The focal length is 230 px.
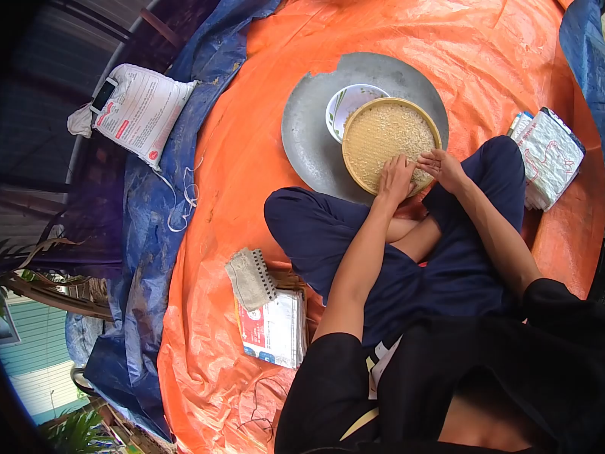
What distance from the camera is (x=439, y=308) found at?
32.5cm

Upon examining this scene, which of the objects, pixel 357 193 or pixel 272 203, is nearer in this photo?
pixel 272 203

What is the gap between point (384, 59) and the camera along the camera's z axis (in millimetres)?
546

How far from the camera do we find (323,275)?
1.551 feet

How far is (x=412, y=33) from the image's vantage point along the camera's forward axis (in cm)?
52.6

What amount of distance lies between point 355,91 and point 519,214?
538mm

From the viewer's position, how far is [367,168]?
22.84 inches

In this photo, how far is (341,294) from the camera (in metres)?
0.364

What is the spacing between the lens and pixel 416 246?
1.623 feet

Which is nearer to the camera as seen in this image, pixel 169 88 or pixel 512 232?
pixel 512 232

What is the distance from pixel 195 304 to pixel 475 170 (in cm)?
101.0

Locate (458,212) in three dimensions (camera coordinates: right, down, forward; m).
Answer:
(0.356, -0.030, 0.448)

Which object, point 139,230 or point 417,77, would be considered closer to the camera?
point 417,77

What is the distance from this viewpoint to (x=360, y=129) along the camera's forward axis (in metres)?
0.553

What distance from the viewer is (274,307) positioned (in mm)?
647

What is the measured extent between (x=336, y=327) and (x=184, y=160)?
86.5cm

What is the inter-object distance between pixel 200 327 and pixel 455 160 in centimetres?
101.7

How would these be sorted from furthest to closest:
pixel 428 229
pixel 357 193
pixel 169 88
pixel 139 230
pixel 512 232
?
pixel 139 230 → pixel 169 88 → pixel 357 193 → pixel 428 229 → pixel 512 232

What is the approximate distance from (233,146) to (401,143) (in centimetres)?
56.3

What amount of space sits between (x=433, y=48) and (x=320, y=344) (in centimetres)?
89.7

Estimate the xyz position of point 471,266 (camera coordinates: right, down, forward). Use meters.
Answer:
(0.329, 0.083, 0.364)

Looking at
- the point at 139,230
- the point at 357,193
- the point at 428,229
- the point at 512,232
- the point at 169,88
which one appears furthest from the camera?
the point at 139,230

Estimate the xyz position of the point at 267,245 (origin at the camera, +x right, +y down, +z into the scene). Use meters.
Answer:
(-0.109, 0.055, 0.710)
